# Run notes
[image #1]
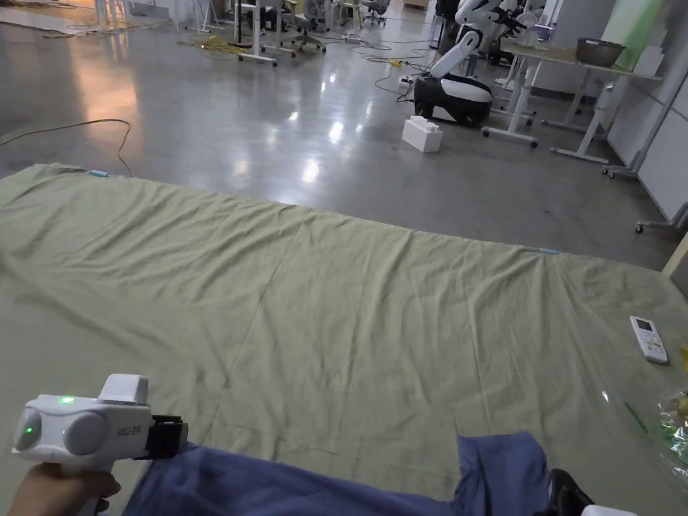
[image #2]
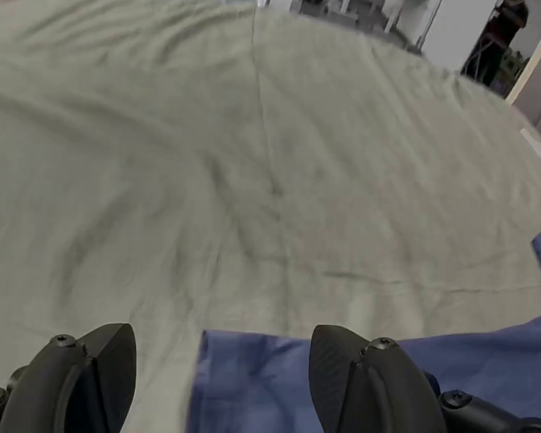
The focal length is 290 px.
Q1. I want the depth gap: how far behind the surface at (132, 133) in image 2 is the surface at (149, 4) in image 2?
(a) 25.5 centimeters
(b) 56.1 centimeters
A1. (a)

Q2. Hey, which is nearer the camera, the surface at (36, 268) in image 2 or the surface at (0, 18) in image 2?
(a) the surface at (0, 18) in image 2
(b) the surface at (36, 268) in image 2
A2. (b)

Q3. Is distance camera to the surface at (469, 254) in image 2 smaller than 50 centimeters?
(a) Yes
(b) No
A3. (a)

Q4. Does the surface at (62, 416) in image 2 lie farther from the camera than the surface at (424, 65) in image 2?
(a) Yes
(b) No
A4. (b)

